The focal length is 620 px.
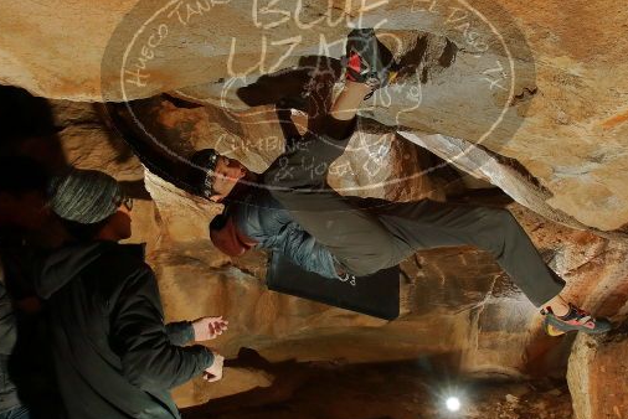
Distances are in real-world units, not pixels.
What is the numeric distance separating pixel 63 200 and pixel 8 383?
1.21 m

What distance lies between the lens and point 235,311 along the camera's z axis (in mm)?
5564

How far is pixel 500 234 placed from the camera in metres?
3.12

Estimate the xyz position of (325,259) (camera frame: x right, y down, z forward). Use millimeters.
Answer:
(64, 273, 3369)

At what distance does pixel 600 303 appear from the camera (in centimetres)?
448

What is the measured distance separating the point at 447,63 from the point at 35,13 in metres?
1.79

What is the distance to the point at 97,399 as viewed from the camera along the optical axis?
2619 millimetres

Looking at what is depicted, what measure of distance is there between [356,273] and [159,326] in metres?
1.14

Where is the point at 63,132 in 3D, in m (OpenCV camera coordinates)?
(-1.81, -0.56, 4.50)

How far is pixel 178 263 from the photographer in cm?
522

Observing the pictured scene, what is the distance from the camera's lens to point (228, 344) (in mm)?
5795

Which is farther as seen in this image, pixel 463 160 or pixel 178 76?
pixel 463 160

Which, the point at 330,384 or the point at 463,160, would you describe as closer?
the point at 463,160

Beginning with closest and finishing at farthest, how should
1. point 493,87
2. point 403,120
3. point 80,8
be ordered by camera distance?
point 80,8 < point 493,87 < point 403,120

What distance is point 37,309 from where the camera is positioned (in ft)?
11.1

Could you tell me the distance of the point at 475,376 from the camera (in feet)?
20.5

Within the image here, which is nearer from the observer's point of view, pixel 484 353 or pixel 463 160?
pixel 463 160

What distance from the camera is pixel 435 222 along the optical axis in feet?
10.4

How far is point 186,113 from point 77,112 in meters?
0.99

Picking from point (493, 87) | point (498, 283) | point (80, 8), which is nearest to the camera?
point (80, 8)

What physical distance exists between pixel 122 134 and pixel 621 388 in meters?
3.70

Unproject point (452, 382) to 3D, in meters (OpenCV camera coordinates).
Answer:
(1.39, 1.74, 6.23)

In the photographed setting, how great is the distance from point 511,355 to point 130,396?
176 inches
